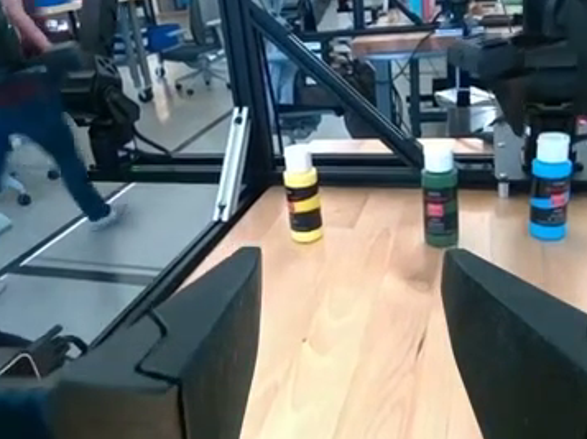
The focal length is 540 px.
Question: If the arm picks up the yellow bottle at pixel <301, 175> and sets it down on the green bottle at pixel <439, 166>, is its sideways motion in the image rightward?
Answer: yes

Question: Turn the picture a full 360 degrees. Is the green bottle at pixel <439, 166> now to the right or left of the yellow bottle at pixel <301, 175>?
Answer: right

